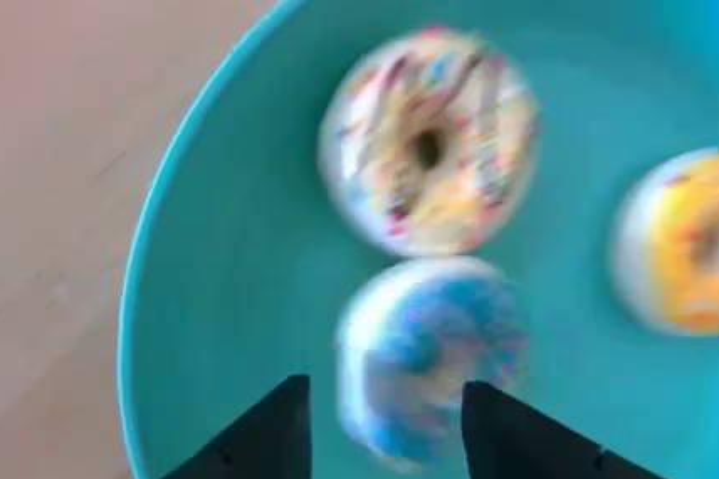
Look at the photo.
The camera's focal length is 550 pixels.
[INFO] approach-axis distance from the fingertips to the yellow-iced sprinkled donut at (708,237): 3.9 cm
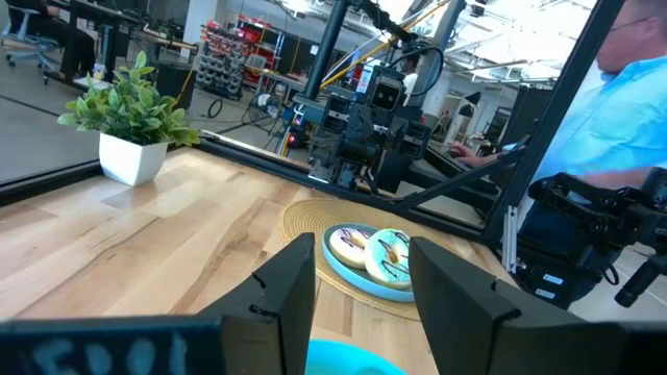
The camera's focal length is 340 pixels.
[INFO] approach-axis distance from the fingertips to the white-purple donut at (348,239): 30.1 cm
